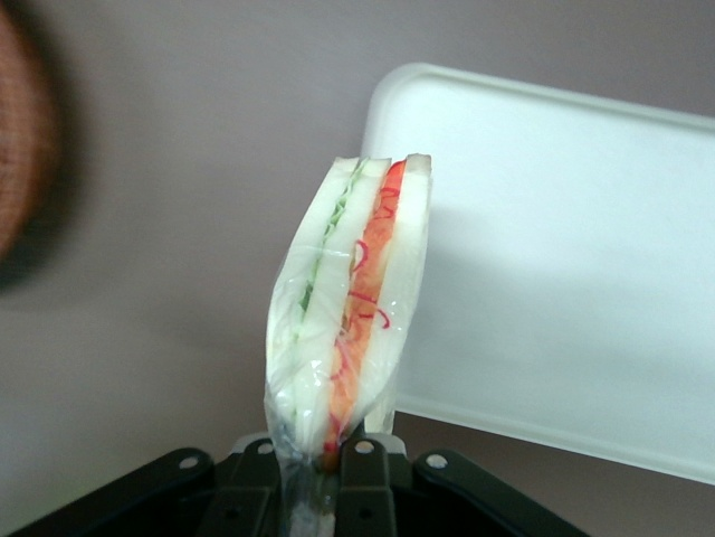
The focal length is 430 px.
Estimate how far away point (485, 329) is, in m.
0.346
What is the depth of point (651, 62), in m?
0.291
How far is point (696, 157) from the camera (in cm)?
30.0
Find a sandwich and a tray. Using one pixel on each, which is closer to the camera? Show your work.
Sandwich: at (352, 302), depth ≈ 13.8 cm
Tray: at (559, 257), depth ≈ 32.7 cm
Compare the depths: 13.8 < 32.7
Answer: sandwich
